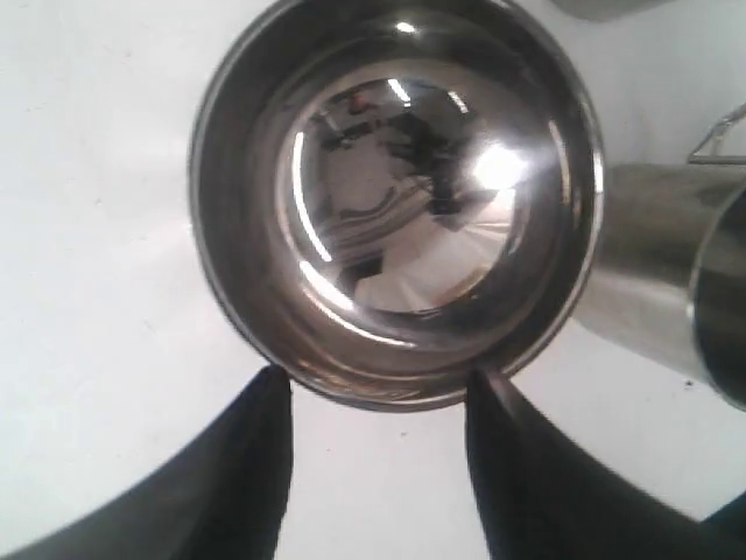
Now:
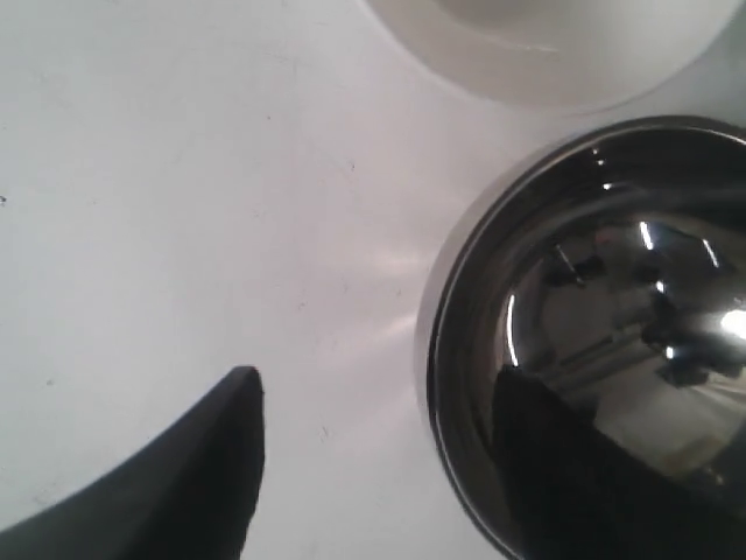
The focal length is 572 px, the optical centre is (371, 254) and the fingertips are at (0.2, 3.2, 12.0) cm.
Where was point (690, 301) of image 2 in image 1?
[448, 148]
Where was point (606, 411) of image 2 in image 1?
[395, 260]
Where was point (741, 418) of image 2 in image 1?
[501, 244]
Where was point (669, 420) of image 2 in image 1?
[448, 260]
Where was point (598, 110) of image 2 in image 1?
out of view
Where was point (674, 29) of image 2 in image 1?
out of view
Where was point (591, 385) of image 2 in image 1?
[380, 239]
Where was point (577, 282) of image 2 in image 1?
[343, 144]
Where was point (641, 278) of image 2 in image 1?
[404, 131]
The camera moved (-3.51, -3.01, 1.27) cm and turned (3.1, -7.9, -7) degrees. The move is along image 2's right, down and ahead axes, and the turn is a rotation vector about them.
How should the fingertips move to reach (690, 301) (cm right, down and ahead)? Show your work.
Same point in image 1: (448, 148)
Lens distortion: small
Corrected for the turn = (448, 148) rotated by (-3.1, 7.9, 7) degrees = (540, 192)
Parallax in x = 540 − 690 = -150 px
Pixels from centre = 540 − 371 = 169 px
Depth = (focal length × move right − pixels from centre × move ahead) / parallax = (572 × (-3.51) − 169 × 1.27) / (-150) = (-2007.72 − 214.63) / (-150) = -2222.35 / (-150) = 14.8 cm
Right of the camera = (x − centre x) × depth / focal length = (690 − 371) × 14.8 / 572 = 8.3 cm
Down from the camera = (y − centre y) × depth / focal length = (301 − 254) × 14.8 / 572 = 1.2 cm
From the fingertips = (right, down, depth) − fingertips = (8.3, 1.2, 14.8) − (0.2, 3.2, 12.0) = (8.1, -2.0, 2.8) cm
If I closed now, would that point be between the fingertips? no
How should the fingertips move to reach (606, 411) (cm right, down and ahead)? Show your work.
Same point in image 1: (395, 260)
Lens distortion: small
Corrected for the turn = (395, 260) rotated by (-3.1, 7.9, 7) degrees = (472, 299)
Parallax in x = 472 − 606 = -134 px
Pixels from centre = 472 − 371 = 101 px
Depth = (focal length × move right − pixels from centre × move ahead) / parallax = (572 × (-3.51) − 101 × 1.27) / (-134) = (-2007.72 − 128.27) / (-134) = -2135.99 / (-134) = 15.9 cm
Right of the camera = (x − centre x) × depth / focal length = (606 − 371) × 15.9 / 572 = 6.5 cm
Down from the camera = (y − centre y) × depth / focal length = (411 − 254) × 15.9 / 572 = 4.4 cm
From the fingertips = (right, down, depth) − fingertips = (6.5, 4.4, 15.9) − (0.2, 3.2, 12.0) = (6.3, 1.2, 3.9) cm
If I closed now, would that point be between the fingertips? no
